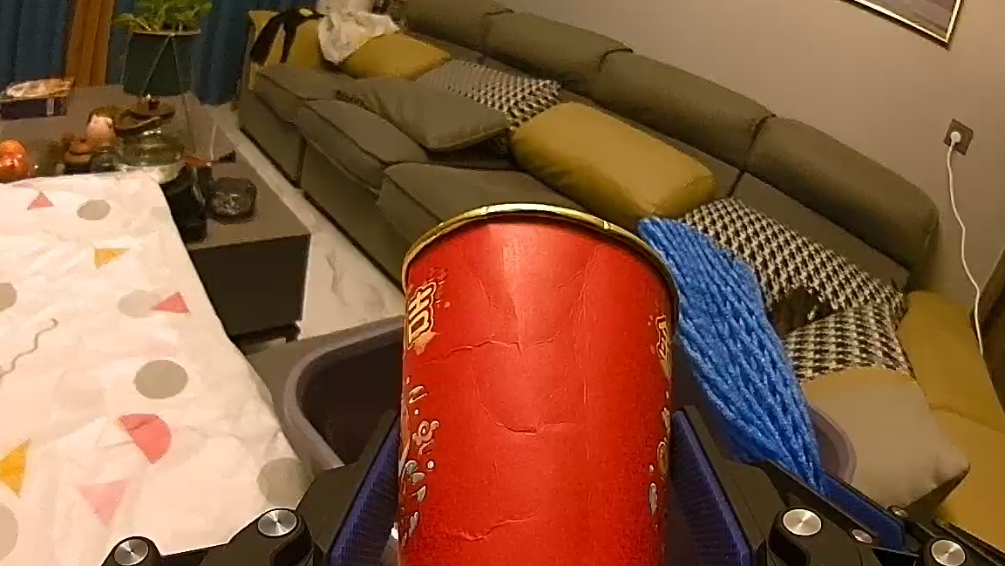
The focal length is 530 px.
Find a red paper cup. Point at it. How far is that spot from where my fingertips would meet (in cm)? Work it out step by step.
Where the fingertips would meet: pixel (542, 426), depth ≈ 13.1 cm
Red paper cup: pixel (539, 314), depth ≈ 10.1 cm
Ahead = object depth - fingertip depth = 10.1 - 13.1 = -3.0 cm
Right of the fingertips ≈ 0.0 cm
Down from the fingertips ≈ -3.0 cm
Distance = sqrt(ahead^2 + right^2 + down^2) = sqrt((-3.0)^2 + 0.0^2 + (-3.0)^2) = 4.2 cm
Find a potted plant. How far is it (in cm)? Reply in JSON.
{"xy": [162, 23], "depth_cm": 88.2}
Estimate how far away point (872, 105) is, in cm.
145.0
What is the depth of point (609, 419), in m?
0.096
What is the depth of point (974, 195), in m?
1.275
